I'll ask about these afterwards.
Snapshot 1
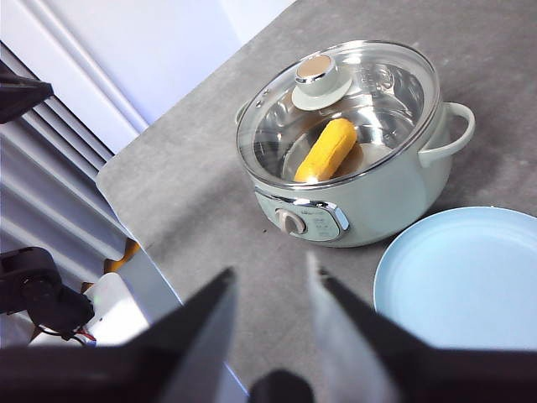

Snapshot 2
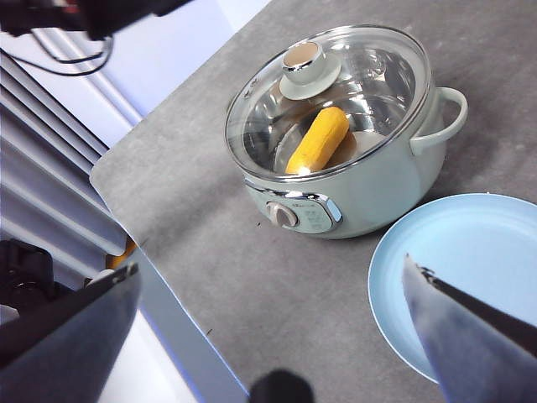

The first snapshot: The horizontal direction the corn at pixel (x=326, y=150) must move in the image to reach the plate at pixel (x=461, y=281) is right.
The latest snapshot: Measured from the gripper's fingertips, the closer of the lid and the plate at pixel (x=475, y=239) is the plate.
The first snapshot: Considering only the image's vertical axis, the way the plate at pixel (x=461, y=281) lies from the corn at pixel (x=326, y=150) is down.
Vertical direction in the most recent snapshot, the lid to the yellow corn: down.
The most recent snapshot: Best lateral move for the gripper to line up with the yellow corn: right.
